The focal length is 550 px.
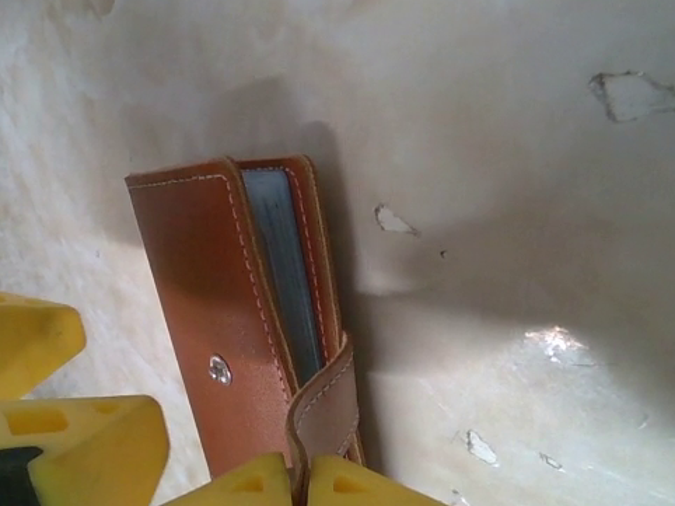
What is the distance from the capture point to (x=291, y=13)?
12.4 centimetres

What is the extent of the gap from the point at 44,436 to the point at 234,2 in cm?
10.7

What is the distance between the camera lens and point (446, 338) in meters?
0.121

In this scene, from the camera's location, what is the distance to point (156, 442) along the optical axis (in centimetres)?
11.3

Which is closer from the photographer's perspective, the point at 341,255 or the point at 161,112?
the point at 341,255

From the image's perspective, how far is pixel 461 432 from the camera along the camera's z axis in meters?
0.126

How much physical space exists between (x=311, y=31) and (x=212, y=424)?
0.116 metres

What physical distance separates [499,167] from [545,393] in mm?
44

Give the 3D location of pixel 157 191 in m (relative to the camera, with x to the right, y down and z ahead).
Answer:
(-0.047, -0.016, 0.142)

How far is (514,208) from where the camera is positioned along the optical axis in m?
0.101

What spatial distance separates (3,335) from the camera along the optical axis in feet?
0.536

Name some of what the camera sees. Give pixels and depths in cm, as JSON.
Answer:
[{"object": "card holder", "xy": [202, 299], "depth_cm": 14.1}]

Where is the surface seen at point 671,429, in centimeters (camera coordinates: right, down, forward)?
(5.5, 2.9, 9.3)

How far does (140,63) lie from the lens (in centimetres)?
17.4

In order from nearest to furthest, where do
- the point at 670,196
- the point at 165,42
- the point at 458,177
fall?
the point at 670,196
the point at 458,177
the point at 165,42

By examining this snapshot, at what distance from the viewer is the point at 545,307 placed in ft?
0.338

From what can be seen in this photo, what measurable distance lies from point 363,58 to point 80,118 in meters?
0.153

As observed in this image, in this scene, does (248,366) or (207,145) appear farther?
(207,145)
